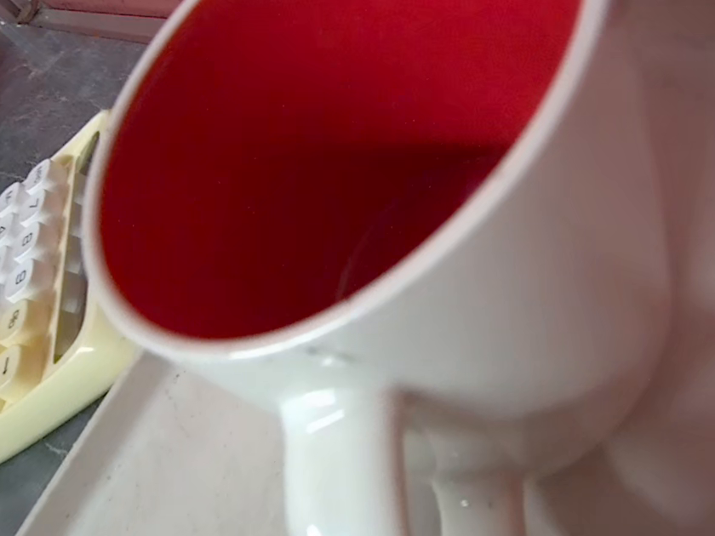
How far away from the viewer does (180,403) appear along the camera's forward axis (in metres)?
0.179

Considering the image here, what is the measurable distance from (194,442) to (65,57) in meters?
0.315

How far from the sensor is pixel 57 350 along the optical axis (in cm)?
20.0

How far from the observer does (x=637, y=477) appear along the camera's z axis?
0.109 m

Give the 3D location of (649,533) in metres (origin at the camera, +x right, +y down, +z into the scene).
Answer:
(0.053, 0.045, 0.104)

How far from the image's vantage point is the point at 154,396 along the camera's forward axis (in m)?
0.184

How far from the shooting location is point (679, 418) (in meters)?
0.110

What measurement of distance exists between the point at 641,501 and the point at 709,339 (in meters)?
0.033

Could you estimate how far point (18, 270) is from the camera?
228mm

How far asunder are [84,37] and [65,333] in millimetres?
257

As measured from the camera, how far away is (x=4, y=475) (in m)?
0.213

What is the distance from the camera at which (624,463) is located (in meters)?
0.111

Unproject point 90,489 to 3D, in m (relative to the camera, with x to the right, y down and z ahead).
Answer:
(-0.082, 0.064, 0.178)

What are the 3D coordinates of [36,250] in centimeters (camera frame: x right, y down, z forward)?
(-12.7, -0.7, 23.0)

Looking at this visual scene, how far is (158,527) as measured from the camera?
0.162 metres
